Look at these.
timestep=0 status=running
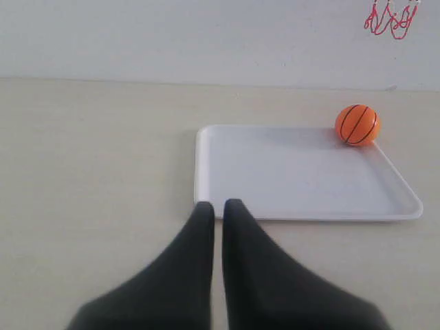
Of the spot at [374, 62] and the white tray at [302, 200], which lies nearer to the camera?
the white tray at [302, 200]
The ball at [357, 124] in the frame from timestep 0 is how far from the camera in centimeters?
approximately 47.4 centimeters
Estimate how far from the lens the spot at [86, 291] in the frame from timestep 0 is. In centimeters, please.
approximately 29.3 centimeters
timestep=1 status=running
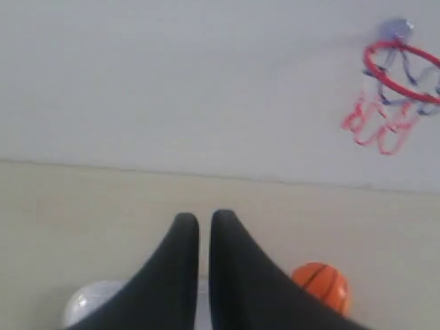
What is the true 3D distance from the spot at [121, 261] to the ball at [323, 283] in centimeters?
approximately 20.4 centimeters
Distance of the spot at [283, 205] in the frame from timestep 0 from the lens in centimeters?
approximately 39.3 centimeters
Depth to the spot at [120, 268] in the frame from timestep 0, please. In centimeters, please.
approximately 31.3 centimeters
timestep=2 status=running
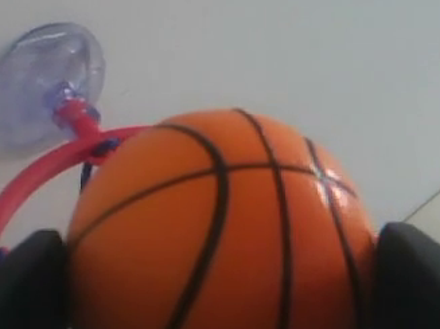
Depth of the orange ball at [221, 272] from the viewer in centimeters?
approximately 10.3 centimeters
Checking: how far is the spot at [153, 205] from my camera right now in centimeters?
approximately 10.5 centimeters
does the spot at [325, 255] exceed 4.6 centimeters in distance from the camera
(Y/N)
Y
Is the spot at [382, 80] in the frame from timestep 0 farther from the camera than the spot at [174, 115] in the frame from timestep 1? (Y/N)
Y
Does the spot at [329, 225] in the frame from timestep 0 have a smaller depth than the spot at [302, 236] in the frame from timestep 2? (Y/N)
N
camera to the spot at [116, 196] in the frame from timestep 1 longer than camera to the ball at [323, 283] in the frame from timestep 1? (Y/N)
Y
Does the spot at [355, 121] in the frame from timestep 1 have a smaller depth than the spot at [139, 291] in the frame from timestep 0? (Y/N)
N
